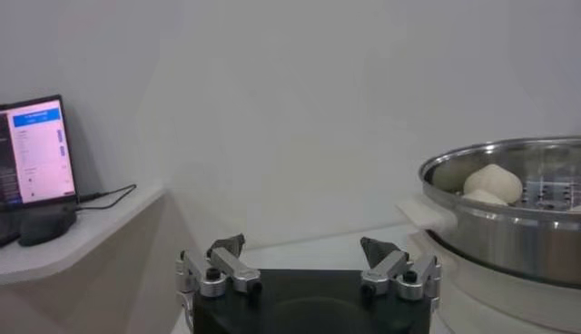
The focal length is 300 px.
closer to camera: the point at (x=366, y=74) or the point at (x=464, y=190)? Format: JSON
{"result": "point at (x=464, y=190)"}
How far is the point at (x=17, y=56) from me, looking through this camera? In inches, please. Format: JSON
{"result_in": 25.6}
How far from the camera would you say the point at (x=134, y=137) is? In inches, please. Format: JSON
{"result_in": 27.1}
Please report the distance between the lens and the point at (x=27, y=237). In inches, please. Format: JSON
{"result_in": 18.4}
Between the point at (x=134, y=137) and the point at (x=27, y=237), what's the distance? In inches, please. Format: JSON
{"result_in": 11.4}
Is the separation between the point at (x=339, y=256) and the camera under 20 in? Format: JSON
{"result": false}
